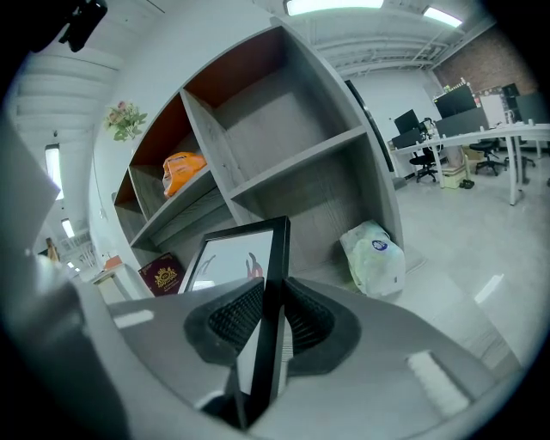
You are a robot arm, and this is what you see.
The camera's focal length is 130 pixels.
- What's the z-distance of the spot at pixel <226, 178> from the camera? I need it in m.
- About 0.230 meters.
- What's the z-distance of the spot at pixel <308, 119> from the camera? I need it in m.
- About 0.264 meters.
- What's the z-distance of the spot at pixel <351, 126> from the camera? I need it in m.
- About 0.179 meters.
- What's the z-distance of the spot at pixel <326, 302> from the camera? I need it in m.
- About 0.066 meters.
- What's the z-distance of the spot at pixel <328, 190> from the camera? I need it in m.
- About 0.302 meters.
- What's the z-distance of the spot at pixel <244, 110> from the camera? I need it in m.
- About 0.285 meters.
- Estimate the distance from the camera to the spot at pixel <384, 248>. I need it in m.
- It's 0.163 meters away.
